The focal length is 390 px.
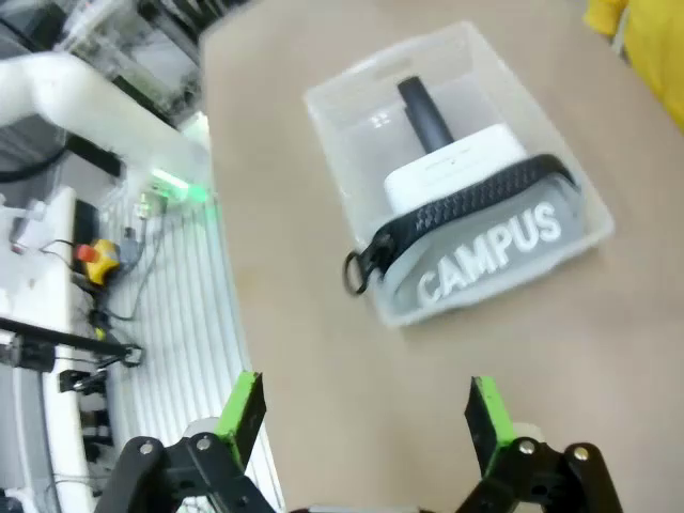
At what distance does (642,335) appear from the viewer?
10.19 inches

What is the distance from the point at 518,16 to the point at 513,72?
9.9 cm

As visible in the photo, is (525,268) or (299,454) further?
(299,454)

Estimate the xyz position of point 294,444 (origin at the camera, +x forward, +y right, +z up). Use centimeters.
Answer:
(36.1, -4.1, -17.5)

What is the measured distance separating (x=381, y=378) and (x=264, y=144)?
1.039 feet

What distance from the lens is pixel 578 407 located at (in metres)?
0.275

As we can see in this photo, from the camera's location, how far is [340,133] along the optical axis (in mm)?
433

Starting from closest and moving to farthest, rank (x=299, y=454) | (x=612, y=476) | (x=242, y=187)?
(x=612, y=476) → (x=299, y=454) → (x=242, y=187)

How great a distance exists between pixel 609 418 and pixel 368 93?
40.4cm

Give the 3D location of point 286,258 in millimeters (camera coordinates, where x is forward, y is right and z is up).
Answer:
(410, -52, 11)

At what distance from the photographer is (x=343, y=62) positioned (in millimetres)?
507

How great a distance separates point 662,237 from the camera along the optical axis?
264mm

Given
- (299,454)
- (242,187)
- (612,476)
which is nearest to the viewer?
(612,476)

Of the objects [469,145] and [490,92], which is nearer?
[469,145]

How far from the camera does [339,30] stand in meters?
0.532

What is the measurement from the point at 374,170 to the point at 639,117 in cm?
30.0

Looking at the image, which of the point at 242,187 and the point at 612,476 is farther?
the point at 242,187

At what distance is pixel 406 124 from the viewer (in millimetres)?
406

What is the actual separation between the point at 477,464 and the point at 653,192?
0.982 ft

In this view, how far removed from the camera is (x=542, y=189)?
255mm

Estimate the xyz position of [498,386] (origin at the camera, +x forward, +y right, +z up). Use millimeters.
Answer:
(311, 142, -103)

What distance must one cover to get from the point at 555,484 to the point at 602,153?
352 mm

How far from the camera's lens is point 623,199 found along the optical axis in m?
0.291
